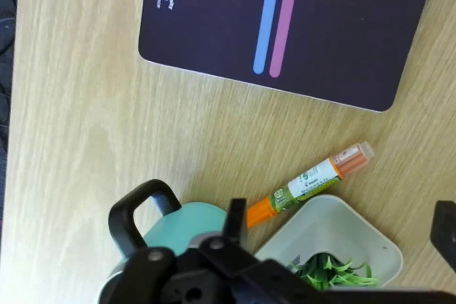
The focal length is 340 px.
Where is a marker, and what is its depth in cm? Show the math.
Location: (312, 181)
Edges: (302, 173), (313, 195)
Apparent size = sqrt((313 - 302)**2 + (195 - 173)**2) = 25 px
Actual size ~ 2.2 cm
Depth = focal length * actual size / apparent size = 340 * 2.2 / 25 = 29.9 cm
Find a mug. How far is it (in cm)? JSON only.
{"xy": [191, 221], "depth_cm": 29.2}
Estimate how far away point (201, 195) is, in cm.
32.5
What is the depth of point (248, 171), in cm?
31.3
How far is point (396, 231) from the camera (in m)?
0.32
